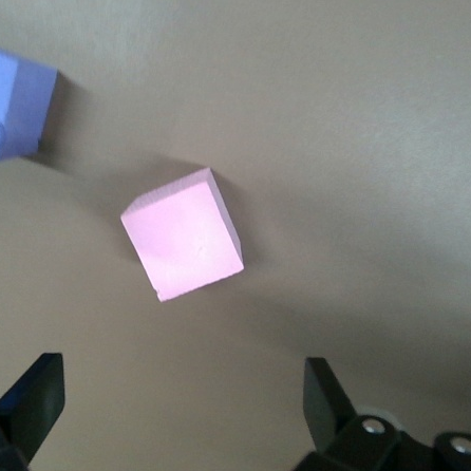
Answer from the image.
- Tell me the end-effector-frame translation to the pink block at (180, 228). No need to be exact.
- You'd move 0.01 m to the left, 0.05 m up and 0.10 m forward.
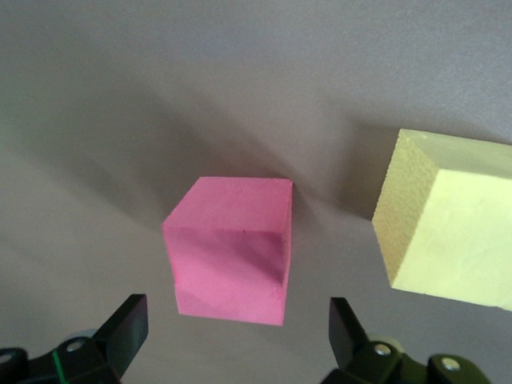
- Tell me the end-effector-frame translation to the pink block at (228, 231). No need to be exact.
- You'd move 0.00 m to the left, 0.05 m up and 0.02 m back.
